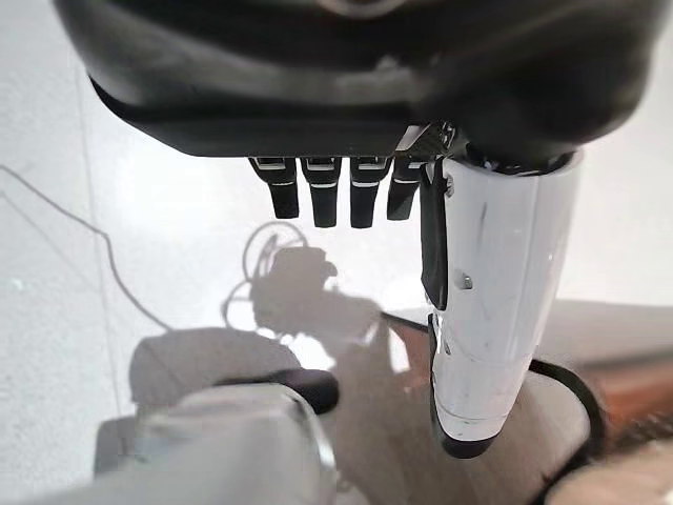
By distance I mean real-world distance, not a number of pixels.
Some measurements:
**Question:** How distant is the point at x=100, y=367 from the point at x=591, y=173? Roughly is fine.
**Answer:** about 909 millimeters

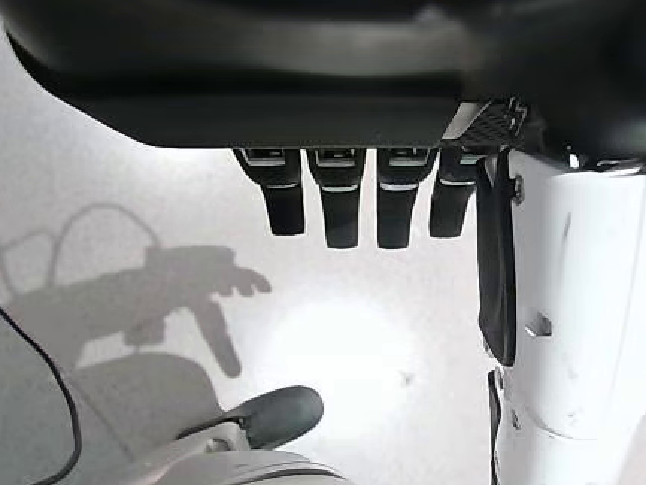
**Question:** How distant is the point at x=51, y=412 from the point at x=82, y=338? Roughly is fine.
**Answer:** about 84 millimeters

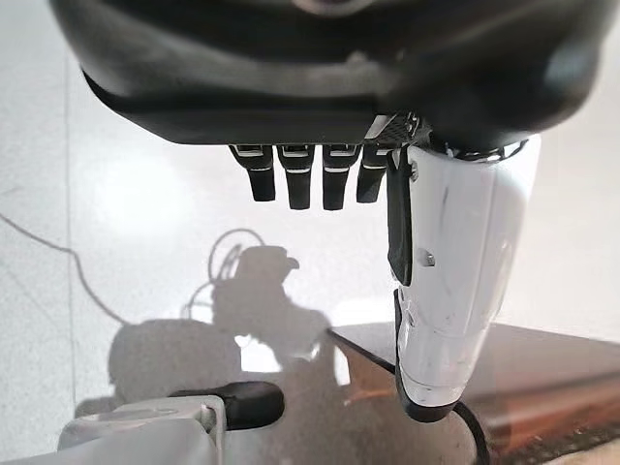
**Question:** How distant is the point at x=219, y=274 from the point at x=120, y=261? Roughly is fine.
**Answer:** about 158 millimeters

